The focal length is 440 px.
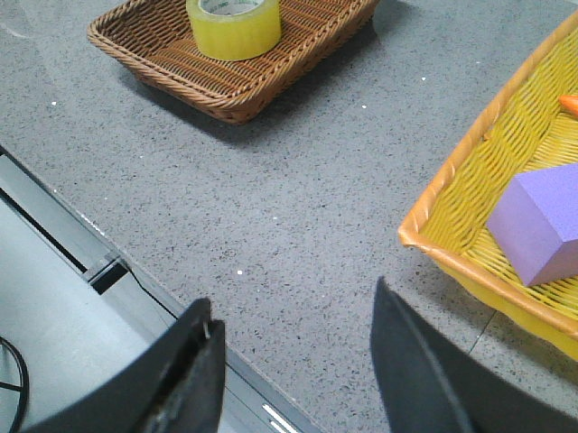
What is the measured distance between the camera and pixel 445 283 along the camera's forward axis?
1.167ft

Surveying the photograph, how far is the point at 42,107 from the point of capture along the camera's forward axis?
0.53 m

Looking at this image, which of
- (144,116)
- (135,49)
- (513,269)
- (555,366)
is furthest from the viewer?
(135,49)

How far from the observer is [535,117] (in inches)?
16.81

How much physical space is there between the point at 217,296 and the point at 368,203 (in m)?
0.16

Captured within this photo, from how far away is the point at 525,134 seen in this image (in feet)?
1.37

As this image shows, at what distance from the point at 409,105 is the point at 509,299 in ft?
0.94

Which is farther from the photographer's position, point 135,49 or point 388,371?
point 135,49

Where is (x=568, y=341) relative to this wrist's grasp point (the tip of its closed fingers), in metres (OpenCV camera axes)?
(0.160, 0.046, 0.142)

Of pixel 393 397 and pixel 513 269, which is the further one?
pixel 513 269

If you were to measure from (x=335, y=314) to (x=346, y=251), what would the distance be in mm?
59

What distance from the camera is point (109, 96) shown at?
1.765 feet

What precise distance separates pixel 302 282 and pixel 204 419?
27.9 cm

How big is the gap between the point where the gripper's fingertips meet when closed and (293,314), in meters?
0.24

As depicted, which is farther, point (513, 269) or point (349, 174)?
point (349, 174)

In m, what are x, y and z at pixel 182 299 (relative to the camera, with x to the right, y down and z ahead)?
(-0.084, 0.076, 0.363)

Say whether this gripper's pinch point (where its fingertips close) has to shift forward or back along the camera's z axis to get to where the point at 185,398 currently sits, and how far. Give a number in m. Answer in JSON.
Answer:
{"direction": "back", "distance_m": 0.041}

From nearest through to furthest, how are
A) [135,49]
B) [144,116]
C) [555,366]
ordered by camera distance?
1. [555,366]
2. [144,116]
3. [135,49]

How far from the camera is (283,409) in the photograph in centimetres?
31.8

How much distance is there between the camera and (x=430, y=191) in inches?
12.45

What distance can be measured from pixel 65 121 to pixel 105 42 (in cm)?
10.2

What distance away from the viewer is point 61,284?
1.40 metres

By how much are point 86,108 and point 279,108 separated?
0.23 metres

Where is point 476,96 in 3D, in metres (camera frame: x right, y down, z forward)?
(0.210, -0.120, 0.494)

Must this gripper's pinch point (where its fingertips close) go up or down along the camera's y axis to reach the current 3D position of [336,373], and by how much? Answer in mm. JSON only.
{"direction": "down", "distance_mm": 87}

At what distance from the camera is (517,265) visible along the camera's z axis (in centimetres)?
33.1

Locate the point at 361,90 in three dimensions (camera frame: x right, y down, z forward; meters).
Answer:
(0.087, -0.133, 0.513)
